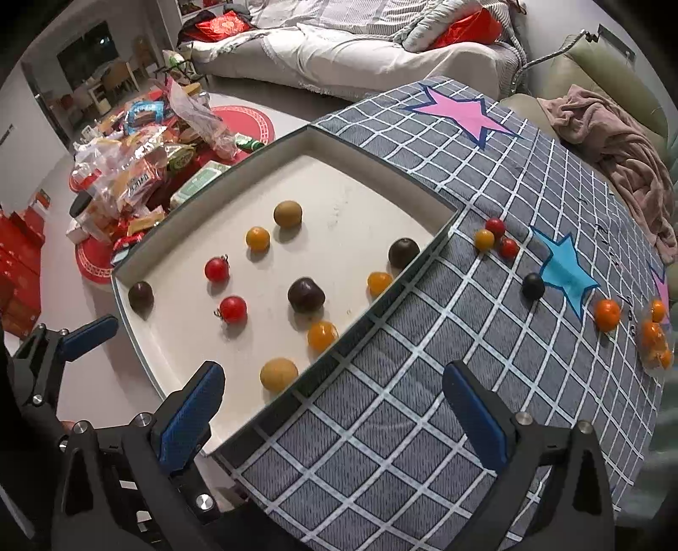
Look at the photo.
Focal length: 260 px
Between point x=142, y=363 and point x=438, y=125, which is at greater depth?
It's point x=438, y=125.
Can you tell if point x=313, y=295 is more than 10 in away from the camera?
No.
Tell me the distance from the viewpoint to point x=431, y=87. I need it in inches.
About 15.3 in.
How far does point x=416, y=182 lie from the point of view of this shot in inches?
About 9.1 in from the camera.
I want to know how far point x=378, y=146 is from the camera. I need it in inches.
Point x=378, y=146 sits about 11.9 in away.
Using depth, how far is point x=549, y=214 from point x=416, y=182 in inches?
Just about 8.4 in.
